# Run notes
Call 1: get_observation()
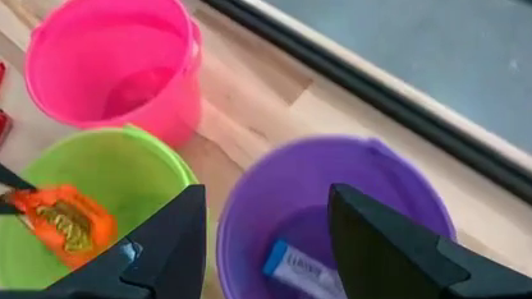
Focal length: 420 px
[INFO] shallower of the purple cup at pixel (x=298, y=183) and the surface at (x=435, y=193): The surface at (x=435, y=193)
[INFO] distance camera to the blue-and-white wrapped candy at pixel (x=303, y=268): 35.2 centimeters
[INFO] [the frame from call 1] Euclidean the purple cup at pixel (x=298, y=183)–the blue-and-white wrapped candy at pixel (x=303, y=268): 7.3 centimeters
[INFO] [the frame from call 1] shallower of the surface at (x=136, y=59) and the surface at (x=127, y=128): The surface at (x=127, y=128)
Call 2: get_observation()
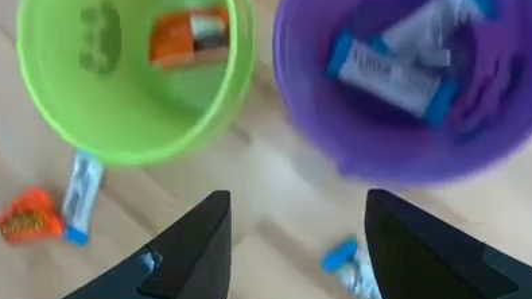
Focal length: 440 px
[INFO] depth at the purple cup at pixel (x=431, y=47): 31.1 centimeters
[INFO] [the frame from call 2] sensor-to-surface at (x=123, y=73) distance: 35.8 centimeters
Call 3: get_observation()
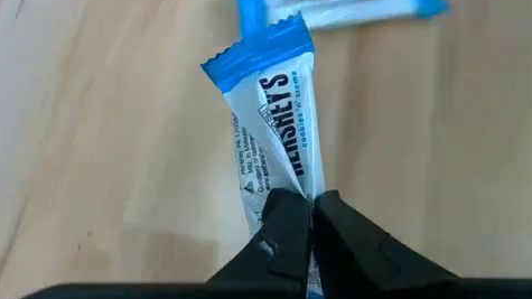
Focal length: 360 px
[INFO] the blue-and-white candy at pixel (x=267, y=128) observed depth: 10.8 centimeters
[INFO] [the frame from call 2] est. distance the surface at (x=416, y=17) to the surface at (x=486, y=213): 15.7 centimeters
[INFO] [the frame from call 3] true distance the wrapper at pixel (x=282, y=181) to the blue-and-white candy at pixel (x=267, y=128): 1.6 centimeters
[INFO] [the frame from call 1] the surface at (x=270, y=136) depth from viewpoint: 42.0 centimeters
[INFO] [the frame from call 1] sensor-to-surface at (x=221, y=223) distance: 27.2 centimeters
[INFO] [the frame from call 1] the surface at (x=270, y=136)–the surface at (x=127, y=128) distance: 15.7 centimeters
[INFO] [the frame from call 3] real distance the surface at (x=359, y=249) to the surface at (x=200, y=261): 10.1 centimeters
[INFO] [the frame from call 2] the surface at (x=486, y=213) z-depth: 33.0 centimeters
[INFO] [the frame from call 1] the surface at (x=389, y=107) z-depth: 40.6 centimeters
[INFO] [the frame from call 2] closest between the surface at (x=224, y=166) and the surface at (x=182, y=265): The surface at (x=182, y=265)
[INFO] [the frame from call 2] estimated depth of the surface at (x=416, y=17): 29.2 centimeters
